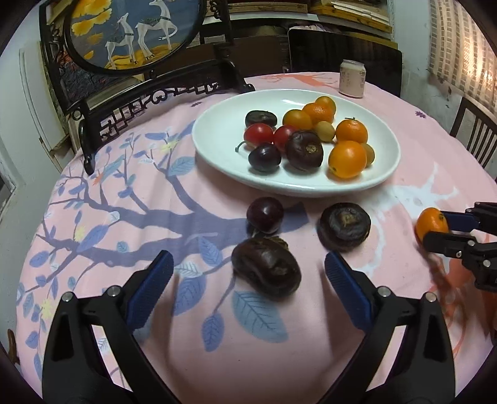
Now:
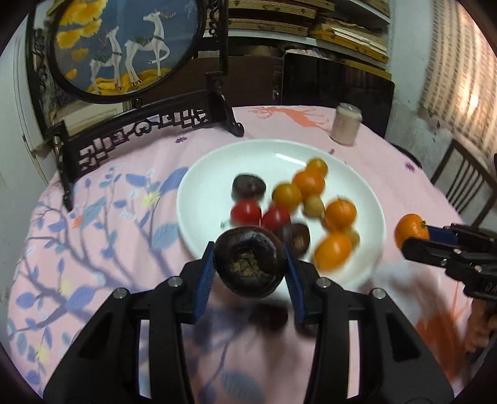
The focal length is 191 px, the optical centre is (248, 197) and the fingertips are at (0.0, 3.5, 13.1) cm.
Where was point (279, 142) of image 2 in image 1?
[287, 90]
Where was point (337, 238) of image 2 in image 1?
[350, 146]
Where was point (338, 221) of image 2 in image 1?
[349, 137]
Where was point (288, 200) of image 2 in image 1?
[298, 121]
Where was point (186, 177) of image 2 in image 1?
[201, 118]
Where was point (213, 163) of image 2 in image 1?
[226, 108]
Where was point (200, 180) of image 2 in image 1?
[215, 120]
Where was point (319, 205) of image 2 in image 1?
[330, 129]
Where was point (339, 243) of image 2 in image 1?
[352, 149]
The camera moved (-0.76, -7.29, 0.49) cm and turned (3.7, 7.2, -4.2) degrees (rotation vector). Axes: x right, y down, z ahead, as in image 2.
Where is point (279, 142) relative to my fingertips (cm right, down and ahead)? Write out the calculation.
Match in image 1: (287, 90)
Lens distortion: too large to triangulate
Depth by eye ≈ 30.8 cm
Right of the camera ≈ 5.2 cm
Down from the camera ≈ -9.1 cm
From the fingertips = (right, down, depth) − fingertips = (5.2, -9.1, 30.8) − (0.0, 3.5, 13.1) = (5.2, -12.6, 17.7) cm
Between the fingers? no
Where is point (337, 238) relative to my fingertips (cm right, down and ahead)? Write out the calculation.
Match in image 1: (350, 146)
Lens distortion: too large to triangulate
Depth by eye ≈ 16.5 cm
Right of the camera ≈ 8.5 cm
Down from the camera ≈ 4.0 cm
From the fingertips = (right, down, depth) − fingertips = (8.5, 4.0, 16.5) − (0.0, 3.5, 13.1) = (8.5, 0.5, 3.4) cm
Between the fingers? no
